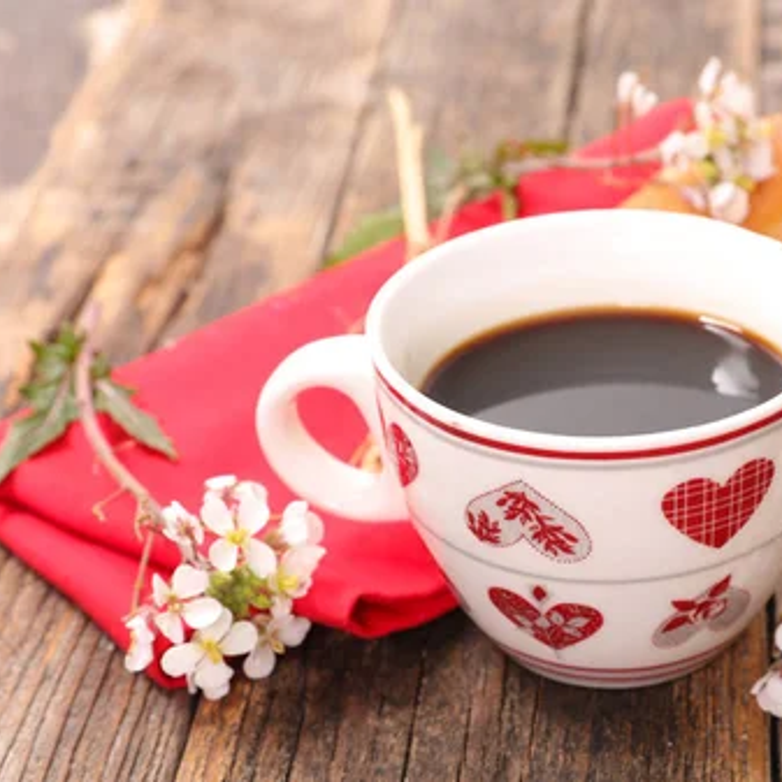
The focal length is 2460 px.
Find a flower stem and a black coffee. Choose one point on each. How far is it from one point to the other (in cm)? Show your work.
Flower stem: at (107, 453), depth ≈ 49.4 cm
Black coffee: at (609, 374), depth ≈ 46.1 cm
Difference across the image ≈ 10.3 cm
Depth difference = 49.4 - 46.1 = 3.3 cm
Total distance = √(difference across the image² + depth difference²) = √(10.3² + 3.3²) = 10.8 cm
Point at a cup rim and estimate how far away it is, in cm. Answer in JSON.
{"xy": [597, 442], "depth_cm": 40.6}
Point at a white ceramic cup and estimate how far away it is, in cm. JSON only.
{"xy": [583, 500], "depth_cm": 41.3}
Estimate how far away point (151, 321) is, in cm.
59.1
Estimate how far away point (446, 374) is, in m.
0.463
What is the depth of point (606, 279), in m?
0.479
